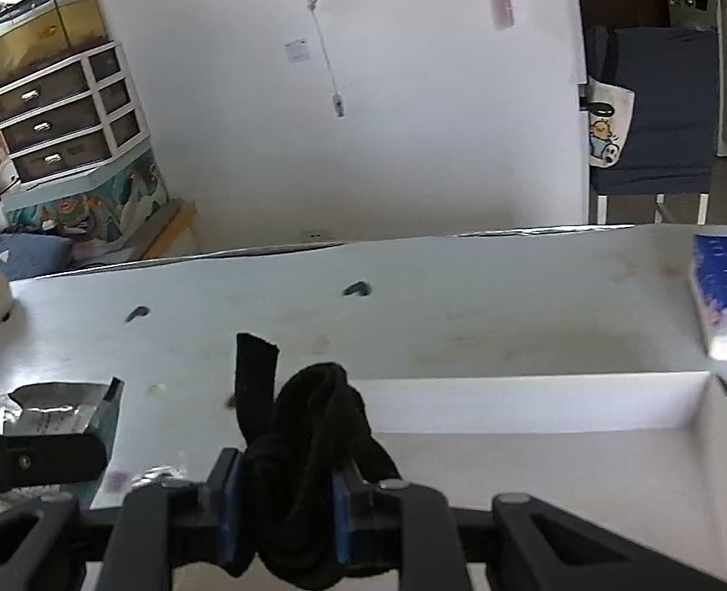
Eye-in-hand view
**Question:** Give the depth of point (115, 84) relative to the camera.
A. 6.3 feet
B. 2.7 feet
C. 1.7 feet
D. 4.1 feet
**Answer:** D.

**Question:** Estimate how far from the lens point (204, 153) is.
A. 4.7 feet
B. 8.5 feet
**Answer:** A.

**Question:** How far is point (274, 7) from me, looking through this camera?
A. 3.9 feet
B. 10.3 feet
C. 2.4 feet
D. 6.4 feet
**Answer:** A.

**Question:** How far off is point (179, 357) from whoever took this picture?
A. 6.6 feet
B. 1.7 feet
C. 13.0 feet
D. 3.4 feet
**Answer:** B.

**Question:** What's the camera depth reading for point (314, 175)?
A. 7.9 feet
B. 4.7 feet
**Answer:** B.

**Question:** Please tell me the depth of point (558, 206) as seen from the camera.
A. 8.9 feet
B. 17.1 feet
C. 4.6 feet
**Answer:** C.

